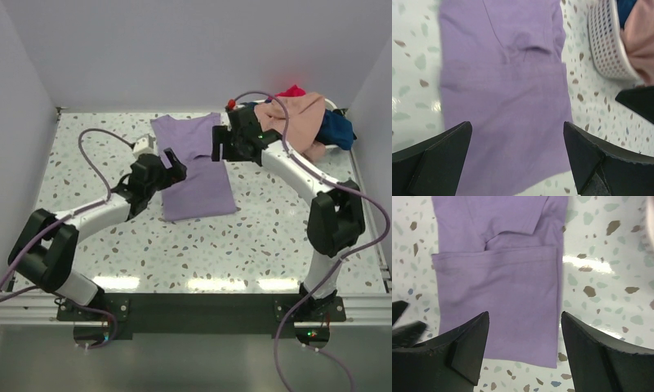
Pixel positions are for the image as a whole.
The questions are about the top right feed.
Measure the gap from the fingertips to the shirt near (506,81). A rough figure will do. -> Roughly 0.14 metres.
